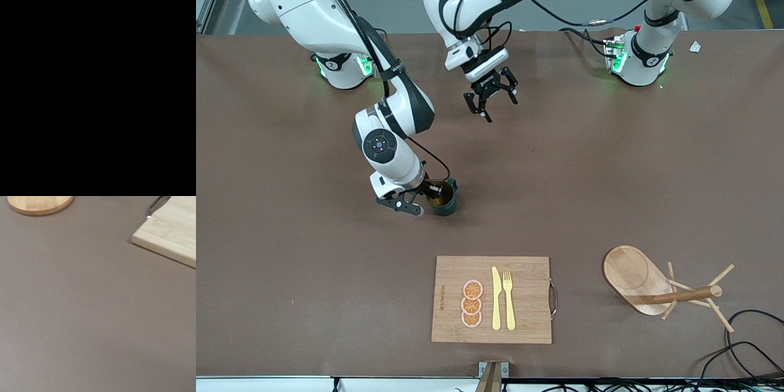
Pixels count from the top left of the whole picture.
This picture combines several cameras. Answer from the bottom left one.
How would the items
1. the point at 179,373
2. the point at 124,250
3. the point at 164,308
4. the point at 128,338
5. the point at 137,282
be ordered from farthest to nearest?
the point at 124,250 → the point at 137,282 → the point at 164,308 → the point at 128,338 → the point at 179,373

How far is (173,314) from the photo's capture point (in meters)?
0.439

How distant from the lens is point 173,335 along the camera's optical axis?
16.35 inches

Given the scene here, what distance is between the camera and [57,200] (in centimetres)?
61.0

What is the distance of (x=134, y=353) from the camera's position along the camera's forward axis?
394mm

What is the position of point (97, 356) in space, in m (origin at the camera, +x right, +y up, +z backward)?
(-0.001, -0.080, -0.389)

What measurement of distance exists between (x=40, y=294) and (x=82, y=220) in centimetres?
19.5

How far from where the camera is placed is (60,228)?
565 mm

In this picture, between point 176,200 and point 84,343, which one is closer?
point 84,343

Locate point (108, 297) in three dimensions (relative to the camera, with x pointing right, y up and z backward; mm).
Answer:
(15, -6, -456)

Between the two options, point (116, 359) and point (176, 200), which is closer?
point (116, 359)

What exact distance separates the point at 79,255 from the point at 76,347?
180 millimetres

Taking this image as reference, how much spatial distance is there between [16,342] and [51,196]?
0.344 metres

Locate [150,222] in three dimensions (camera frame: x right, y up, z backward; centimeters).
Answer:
(8.9, 12.1, -55.0)

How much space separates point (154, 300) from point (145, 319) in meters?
0.038

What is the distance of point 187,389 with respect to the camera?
36.4cm

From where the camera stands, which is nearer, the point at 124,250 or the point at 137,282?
the point at 137,282

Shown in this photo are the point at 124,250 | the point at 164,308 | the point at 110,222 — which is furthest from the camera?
the point at 110,222

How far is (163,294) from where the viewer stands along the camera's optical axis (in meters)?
0.462

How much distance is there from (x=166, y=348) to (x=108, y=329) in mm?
79

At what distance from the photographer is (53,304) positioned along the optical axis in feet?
1.455

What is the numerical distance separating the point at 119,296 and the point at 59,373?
0.151 metres

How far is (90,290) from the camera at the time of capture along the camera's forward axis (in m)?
0.464
